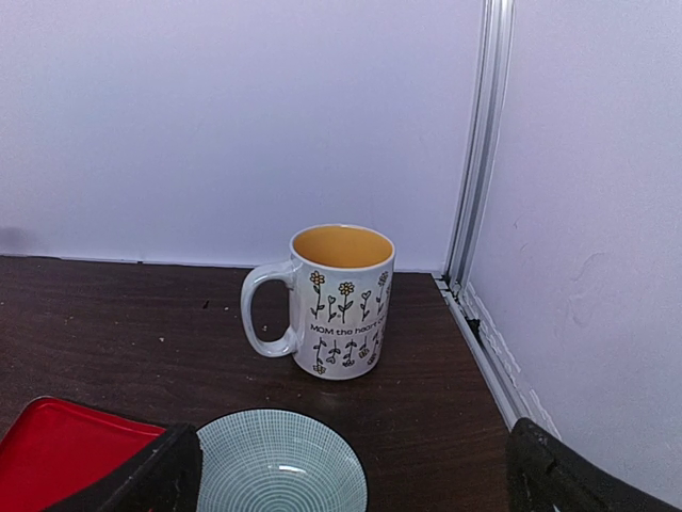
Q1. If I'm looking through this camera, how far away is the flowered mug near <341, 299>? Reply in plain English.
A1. About 278 mm from the camera.

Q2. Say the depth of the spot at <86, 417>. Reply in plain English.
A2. Maybe 230 mm.

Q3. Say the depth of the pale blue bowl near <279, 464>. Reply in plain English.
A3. Roughly 204 mm.

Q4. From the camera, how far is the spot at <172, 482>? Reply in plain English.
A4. About 74 mm from the camera.

